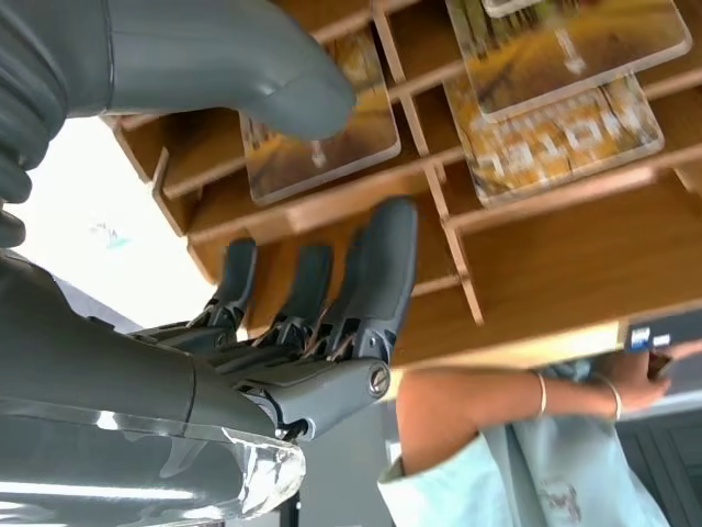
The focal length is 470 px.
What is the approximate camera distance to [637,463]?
9.941 feet

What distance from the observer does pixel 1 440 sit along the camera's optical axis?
6.2 centimetres

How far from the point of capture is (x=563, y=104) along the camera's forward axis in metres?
0.151

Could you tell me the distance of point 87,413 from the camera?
71 mm

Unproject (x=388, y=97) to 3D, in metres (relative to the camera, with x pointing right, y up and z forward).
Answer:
(0.012, 0.054, 0.155)

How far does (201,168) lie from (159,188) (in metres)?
0.018

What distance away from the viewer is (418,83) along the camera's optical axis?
152mm

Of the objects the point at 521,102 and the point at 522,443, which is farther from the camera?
the point at 522,443

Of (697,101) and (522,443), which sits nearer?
(697,101)

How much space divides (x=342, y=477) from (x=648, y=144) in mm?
1030

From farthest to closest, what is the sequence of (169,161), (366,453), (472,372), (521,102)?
(366,453)
(472,372)
(169,161)
(521,102)

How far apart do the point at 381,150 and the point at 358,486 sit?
1.007 meters

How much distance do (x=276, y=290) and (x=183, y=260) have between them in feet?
0.444

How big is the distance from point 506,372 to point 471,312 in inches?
15.19

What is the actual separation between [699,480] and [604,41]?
3.787 metres

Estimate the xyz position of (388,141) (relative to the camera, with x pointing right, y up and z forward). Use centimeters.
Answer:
(1.2, 3.9, 15.0)

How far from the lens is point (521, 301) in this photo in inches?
8.02

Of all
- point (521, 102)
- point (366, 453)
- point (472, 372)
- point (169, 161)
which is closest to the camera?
point (521, 102)

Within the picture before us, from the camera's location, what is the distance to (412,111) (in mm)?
159

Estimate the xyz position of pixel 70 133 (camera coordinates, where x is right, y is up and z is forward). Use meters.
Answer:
(-0.137, 0.064, 0.227)

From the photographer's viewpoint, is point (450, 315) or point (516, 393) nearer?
point (450, 315)

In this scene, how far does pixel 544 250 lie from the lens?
21.3cm

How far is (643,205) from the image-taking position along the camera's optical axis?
0.680ft
